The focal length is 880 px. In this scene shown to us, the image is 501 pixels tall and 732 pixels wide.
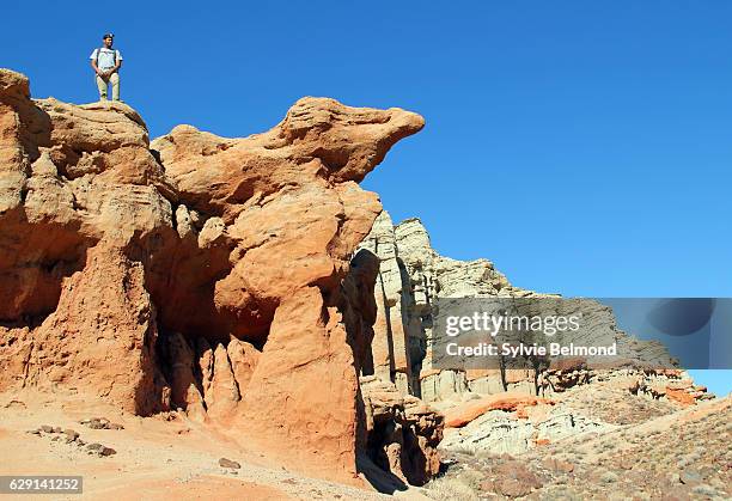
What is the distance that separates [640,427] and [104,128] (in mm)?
34679

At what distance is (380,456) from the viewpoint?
2569cm

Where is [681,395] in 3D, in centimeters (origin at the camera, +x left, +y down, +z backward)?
(-2190, 1006, -6144)

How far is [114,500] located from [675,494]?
22.1m

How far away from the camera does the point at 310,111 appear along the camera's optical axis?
1984cm

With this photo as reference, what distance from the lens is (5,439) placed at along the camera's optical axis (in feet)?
43.2

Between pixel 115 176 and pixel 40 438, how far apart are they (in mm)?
5680

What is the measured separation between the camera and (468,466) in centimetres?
3431

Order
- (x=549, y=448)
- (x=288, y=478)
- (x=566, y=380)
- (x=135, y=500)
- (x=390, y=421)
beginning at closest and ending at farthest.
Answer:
(x=135, y=500)
(x=288, y=478)
(x=390, y=421)
(x=549, y=448)
(x=566, y=380)

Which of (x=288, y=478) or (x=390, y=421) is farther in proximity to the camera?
(x=390, y=421)

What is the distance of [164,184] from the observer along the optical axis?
18.1m

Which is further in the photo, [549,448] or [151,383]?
[549,448]

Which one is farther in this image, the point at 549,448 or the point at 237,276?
the point at 549,448

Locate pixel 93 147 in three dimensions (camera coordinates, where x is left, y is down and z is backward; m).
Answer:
(5.29, -2.00, -17.20)

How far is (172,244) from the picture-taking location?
1784 cm

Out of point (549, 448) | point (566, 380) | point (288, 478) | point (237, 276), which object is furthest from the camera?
point (566, 380)

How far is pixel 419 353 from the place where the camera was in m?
67.9

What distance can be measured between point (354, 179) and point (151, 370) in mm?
6768

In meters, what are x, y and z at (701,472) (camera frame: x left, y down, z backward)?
(-11.94, 7.92, -31.47)

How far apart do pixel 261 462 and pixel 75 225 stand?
5.45 m

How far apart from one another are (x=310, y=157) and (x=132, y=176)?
14.0 ft

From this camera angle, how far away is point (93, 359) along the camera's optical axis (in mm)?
15672

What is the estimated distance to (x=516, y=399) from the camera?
57344 mm
